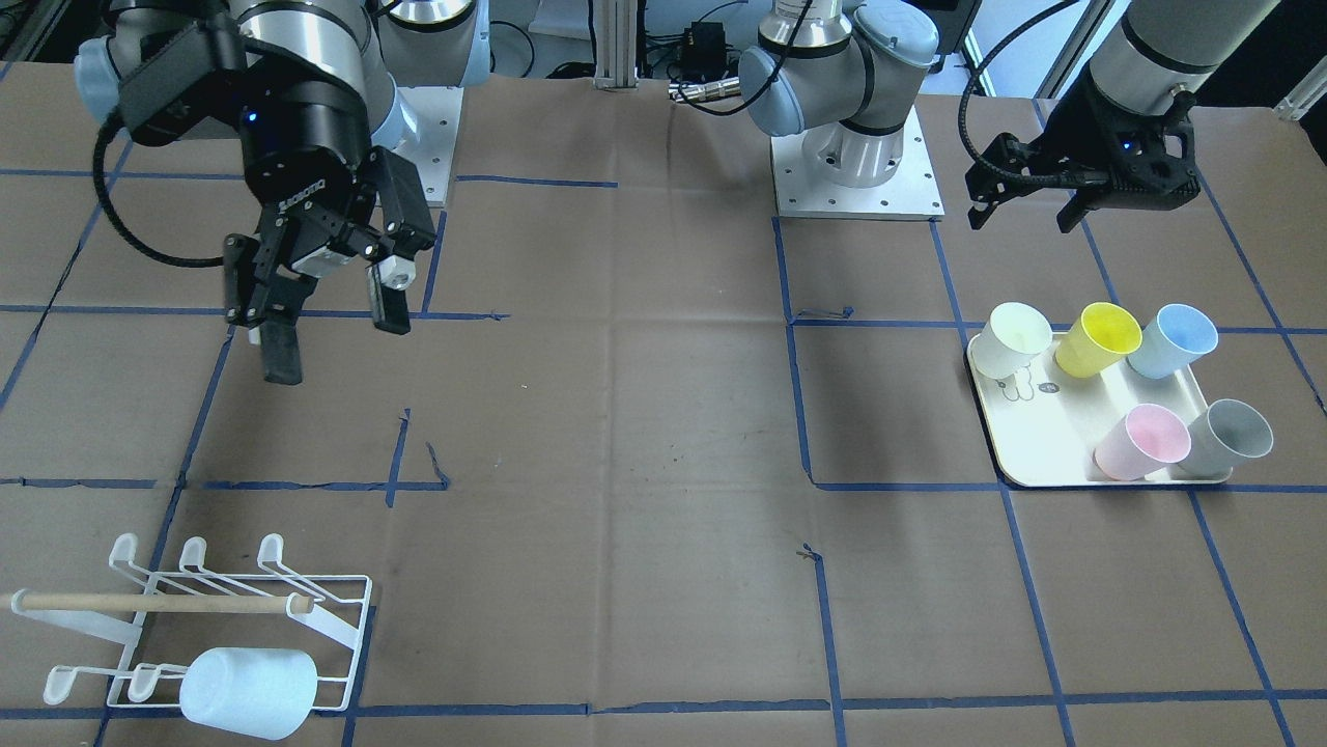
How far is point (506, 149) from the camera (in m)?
1.113
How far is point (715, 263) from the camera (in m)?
1.030
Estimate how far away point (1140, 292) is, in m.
1.039
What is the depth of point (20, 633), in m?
0.740
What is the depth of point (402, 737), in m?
0.712
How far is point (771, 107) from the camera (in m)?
0.912
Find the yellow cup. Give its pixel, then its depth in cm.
(1102, 335), 93.7 cm
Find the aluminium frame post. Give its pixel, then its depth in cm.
(615, 21), 109.0 cm
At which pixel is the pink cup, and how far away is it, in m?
(1151, 438), 0.873 m
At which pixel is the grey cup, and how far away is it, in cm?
(1227, 433), 88.0 cm
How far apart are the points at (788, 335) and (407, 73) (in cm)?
60.9
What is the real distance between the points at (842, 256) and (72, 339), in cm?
102.5
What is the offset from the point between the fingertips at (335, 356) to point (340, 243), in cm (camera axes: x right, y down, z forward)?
0.2, -6.6, 0.2
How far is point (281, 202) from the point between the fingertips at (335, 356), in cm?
10.7
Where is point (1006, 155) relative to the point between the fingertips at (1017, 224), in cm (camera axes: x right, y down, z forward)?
-5.8, -3.6, -10.0
